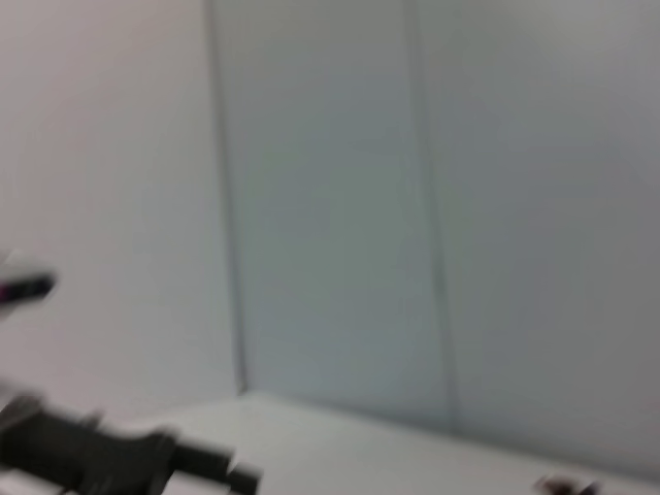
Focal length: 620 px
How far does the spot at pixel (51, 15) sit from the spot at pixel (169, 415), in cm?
approx 54.5 centimetres
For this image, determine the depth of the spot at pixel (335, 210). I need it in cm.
78.8 centimetres from the camera.
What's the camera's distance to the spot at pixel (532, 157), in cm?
The camera is 59.2 centimetres from the spot at pixel (532, 157).
